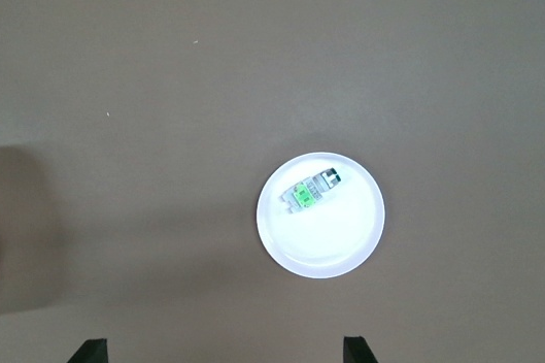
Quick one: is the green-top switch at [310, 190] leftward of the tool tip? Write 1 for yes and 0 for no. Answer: 0
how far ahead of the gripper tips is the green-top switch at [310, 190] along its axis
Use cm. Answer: 40.2
